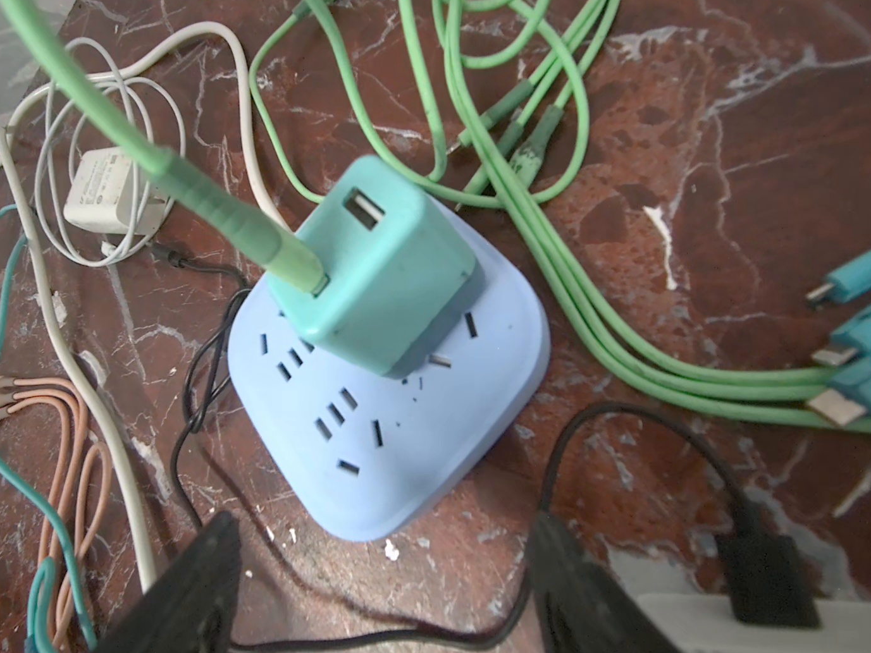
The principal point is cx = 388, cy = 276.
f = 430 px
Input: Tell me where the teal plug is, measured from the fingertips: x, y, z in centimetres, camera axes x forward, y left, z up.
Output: [0.1, -0.7, 5.3]
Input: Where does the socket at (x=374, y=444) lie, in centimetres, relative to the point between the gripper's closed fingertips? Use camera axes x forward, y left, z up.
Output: [3.6, 0.0, 0.6]
